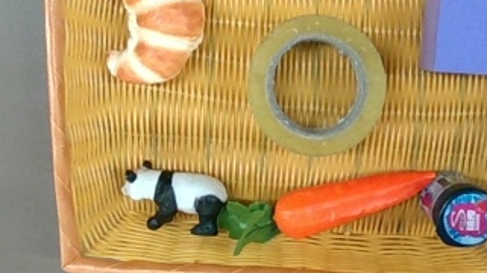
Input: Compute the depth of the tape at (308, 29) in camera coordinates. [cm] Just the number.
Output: 45.8
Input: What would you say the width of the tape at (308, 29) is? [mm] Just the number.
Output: 109
